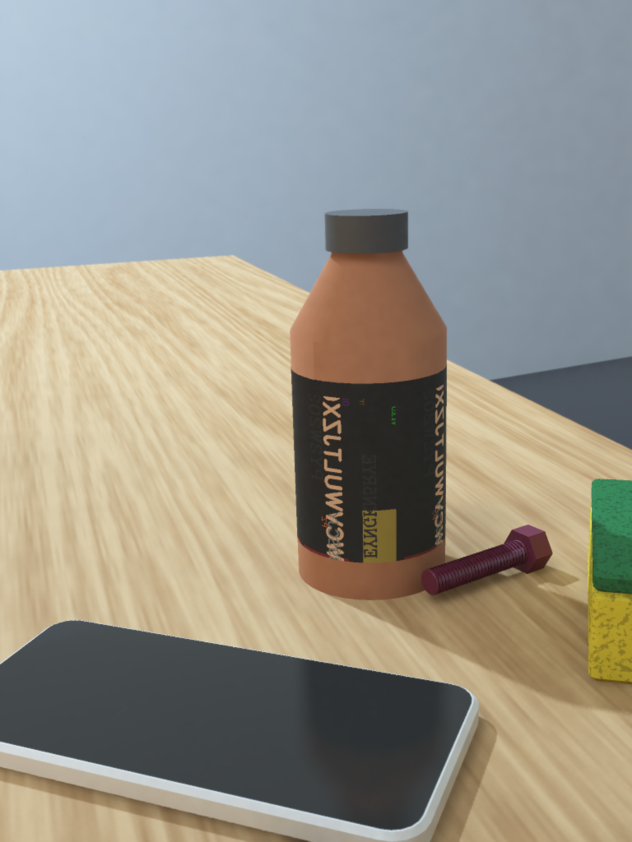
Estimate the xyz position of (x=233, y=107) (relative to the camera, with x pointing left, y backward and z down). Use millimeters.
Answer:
(298, -3641, -1133)

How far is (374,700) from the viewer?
0.294m

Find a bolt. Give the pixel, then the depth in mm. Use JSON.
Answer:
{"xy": [514, 553], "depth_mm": 385}

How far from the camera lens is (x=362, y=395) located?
35.2 centimetres

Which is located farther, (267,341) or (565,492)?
(267,341)

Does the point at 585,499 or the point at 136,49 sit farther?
the point at 136,49

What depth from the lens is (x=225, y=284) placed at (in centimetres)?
115.1

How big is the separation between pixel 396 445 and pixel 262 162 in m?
3.528

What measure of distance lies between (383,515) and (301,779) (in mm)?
123

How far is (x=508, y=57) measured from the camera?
4.123 meters

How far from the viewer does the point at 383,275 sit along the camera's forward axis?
0.353 m

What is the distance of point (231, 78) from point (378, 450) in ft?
11.477

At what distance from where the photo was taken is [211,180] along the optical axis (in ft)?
12.038

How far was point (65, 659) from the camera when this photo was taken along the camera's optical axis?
321mm

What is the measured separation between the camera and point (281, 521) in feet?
1.479

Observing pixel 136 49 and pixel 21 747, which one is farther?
pixel 136 49

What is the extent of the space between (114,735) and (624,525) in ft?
0.585

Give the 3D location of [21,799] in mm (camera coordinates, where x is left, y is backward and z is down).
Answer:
(78, -267, 100)
